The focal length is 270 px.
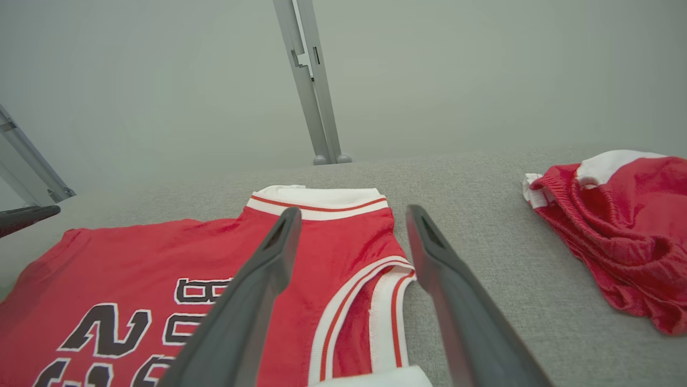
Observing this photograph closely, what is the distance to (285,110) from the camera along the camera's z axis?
679mm

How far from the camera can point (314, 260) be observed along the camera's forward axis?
0.23m

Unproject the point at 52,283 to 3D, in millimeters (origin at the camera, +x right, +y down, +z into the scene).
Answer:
(-320, 100, 274)

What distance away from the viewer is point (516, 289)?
18.7 cm

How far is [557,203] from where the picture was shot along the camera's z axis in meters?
0.22

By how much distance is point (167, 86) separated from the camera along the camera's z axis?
2.239 feet

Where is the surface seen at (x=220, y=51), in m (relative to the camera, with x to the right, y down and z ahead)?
(-0.289, -0.332, 0.615)

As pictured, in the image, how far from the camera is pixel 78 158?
2.861 ft

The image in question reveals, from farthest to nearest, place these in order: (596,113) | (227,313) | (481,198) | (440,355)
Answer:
1. (596,113)
2. (481,198)
3. (440,355)
4. (227,313)

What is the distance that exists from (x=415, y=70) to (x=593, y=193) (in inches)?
17.86

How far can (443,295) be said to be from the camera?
7.1cm

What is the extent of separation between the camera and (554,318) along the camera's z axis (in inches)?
6.60

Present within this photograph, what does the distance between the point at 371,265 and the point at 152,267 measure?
220mm

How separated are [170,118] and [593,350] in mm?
915

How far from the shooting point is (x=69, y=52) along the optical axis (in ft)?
2.17

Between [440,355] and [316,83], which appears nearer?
[440,355]

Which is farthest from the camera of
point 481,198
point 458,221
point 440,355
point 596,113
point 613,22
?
point 596,113

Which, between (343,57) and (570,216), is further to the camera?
(343,57)

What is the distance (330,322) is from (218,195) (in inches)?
10.78

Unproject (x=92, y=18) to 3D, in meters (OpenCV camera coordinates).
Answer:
(-0.610, -0.424, 0.604)

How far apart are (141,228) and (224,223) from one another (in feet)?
0.40

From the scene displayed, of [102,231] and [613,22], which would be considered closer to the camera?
[102,231]

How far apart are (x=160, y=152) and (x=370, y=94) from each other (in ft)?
2.19
